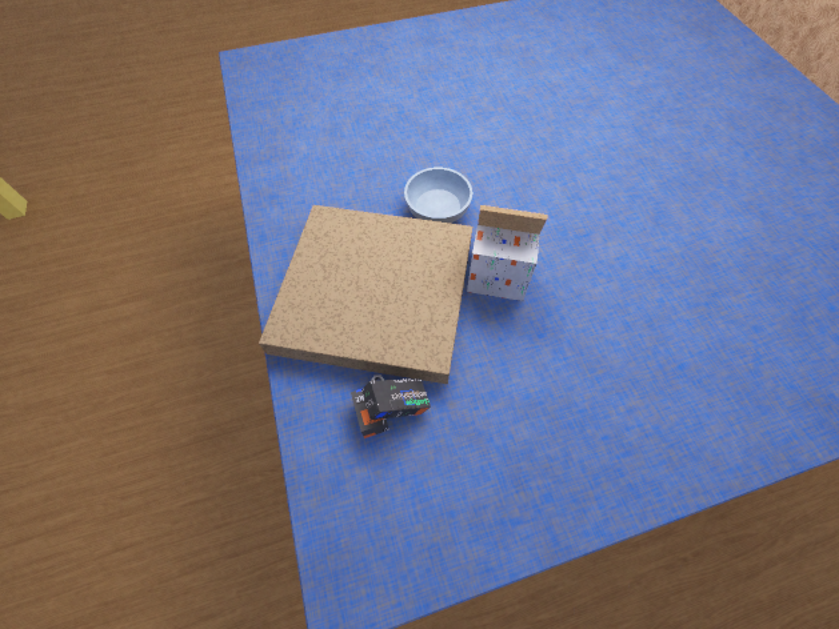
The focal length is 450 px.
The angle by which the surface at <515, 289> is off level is 90 deg.
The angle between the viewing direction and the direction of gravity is 29 deg.
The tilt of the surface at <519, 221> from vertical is 17 deg.
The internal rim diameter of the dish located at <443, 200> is 4 inches.
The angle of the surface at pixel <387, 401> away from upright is 53 deg.
